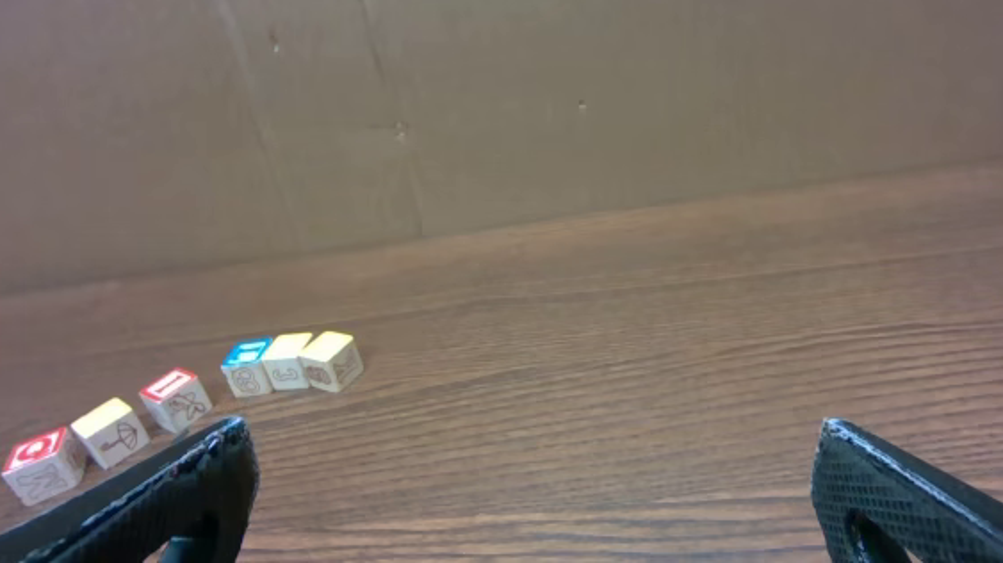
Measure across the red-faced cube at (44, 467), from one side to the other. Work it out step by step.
Real span: about 3.8 cm
Opposite edges: (33, 439), (56, 493)
Span in the image = sqrt((56 - 33)^2 + (493 - 439)^2) = 59 px
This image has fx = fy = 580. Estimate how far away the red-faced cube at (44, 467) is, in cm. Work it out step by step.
Distance from the camera = focal length * real span / span in the image = 580 * 3.8 / 59 = 37.4 cm
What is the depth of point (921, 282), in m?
0.418
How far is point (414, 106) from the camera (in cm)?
58.5
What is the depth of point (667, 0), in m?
0.527
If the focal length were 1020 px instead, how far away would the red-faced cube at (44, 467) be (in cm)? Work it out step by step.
Distance from the camera = focal length * real span / span in the image = 1020 * 3.8 / 59 = 65.7 cm
